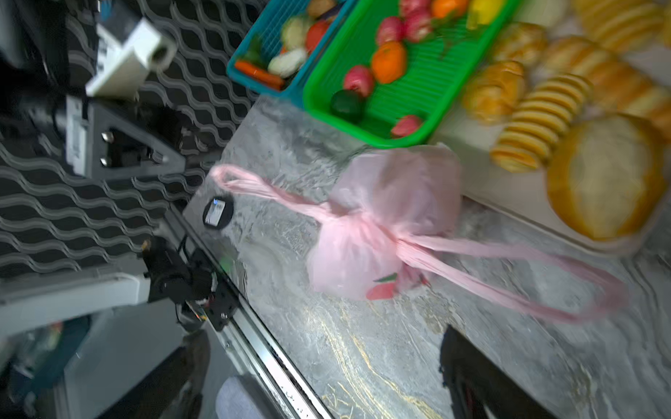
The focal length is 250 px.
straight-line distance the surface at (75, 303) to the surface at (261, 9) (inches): 29.0
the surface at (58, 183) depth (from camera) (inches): 19.7
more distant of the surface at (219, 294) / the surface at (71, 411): surface at (71, 411)
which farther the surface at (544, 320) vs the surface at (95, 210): surface at (95, 210)
